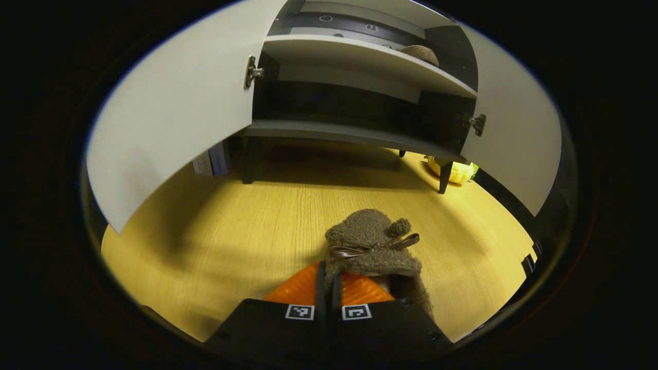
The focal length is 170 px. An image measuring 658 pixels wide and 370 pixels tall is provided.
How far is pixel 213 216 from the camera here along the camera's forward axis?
0.675ft

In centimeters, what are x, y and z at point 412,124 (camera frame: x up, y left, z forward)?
(25.7, -30.2, 49.3)

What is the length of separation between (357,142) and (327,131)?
51mm

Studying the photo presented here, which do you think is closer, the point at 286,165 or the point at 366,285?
the point at 366,285

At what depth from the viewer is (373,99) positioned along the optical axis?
0.453m

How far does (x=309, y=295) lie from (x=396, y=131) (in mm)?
403

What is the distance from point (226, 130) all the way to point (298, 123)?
14.9cm

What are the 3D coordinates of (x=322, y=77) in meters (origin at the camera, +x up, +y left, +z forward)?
(0.390, 0.017, 0.405)

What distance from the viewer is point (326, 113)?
1.527 ft

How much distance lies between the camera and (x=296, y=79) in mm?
406

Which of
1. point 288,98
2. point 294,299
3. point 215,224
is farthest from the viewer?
point 288,98

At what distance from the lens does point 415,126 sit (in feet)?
1.579

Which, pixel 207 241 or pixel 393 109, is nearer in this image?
pixel 207 241

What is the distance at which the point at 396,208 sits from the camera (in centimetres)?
28.8

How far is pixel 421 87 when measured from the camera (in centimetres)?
37.7

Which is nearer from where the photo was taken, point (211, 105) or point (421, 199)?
point (211, 105)

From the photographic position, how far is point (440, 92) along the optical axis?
33.0 centimetres

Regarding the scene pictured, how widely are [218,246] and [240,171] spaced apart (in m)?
0.210

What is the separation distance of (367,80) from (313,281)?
0.575 metres

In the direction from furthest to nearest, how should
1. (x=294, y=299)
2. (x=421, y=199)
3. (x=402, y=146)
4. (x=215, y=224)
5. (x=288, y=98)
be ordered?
(x=288, y=98) → (x=421, y=199) → (x=402, y=146) → (x=215, y=224) → (x=294, y=299)

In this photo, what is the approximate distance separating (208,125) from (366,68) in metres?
0.442

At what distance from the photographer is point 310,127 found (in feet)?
0.846

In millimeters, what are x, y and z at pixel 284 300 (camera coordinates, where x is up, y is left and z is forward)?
(-79, 27, 75)
